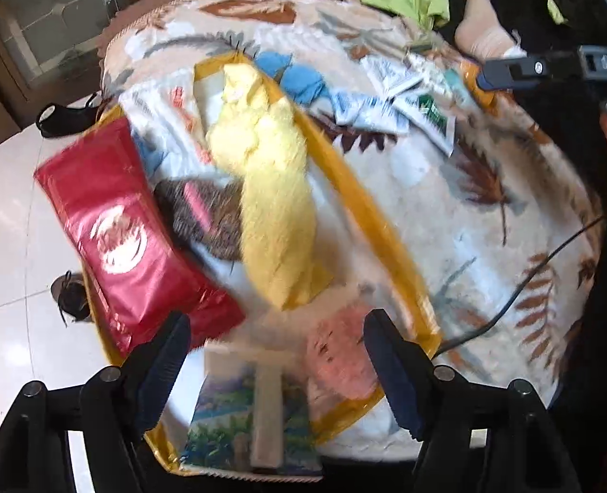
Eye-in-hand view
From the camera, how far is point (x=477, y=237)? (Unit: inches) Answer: 9.8 inches
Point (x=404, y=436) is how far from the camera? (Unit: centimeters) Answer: 17.9 centimeters
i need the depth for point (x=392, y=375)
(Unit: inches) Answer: 3.4 inches
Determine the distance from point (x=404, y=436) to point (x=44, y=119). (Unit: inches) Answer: 46.2 inches
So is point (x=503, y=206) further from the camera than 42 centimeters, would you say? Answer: No
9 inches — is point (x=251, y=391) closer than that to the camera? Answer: Yes
